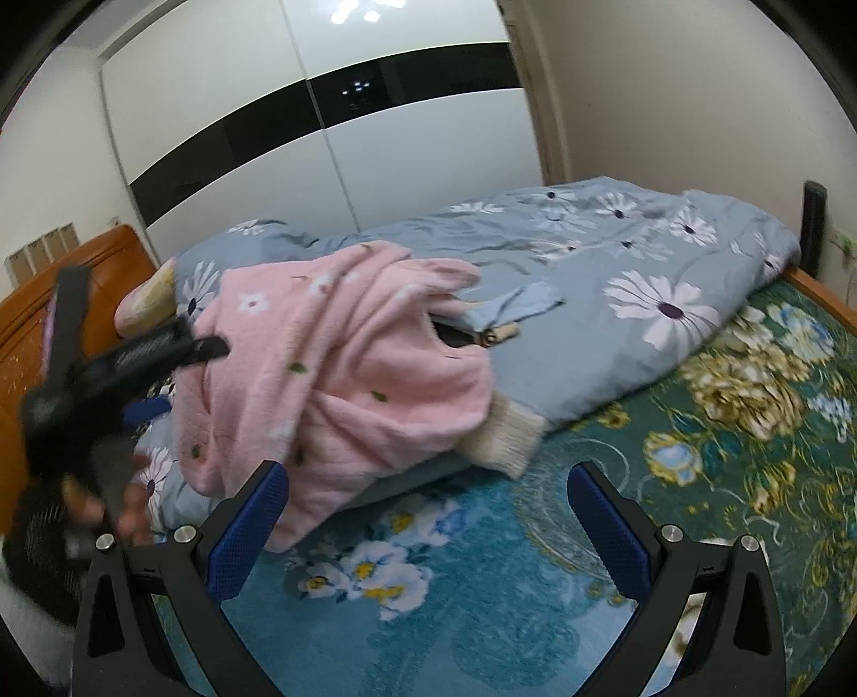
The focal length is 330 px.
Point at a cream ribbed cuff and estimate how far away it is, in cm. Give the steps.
Pixel: (504, 435)
Edges: (484, 468), (523, 405)
Apparent size = sqrt((523 - 484)^2 + (468 - 405)^2) = 74 px
Actual size: about 8.2 cm
Depth = focal length * actual size / apparent size = 330 * 8.2 / 74 = 36.6 cm
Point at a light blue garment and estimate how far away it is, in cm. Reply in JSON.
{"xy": [520, 301], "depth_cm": 52.7}
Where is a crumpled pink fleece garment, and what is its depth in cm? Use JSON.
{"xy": [343, 376], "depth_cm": 29.9}
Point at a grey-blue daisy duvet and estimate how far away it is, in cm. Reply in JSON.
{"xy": [664, 268], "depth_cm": 46.3}
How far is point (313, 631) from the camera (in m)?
0.261
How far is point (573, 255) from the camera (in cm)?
58.2
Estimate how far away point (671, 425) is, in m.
0.320
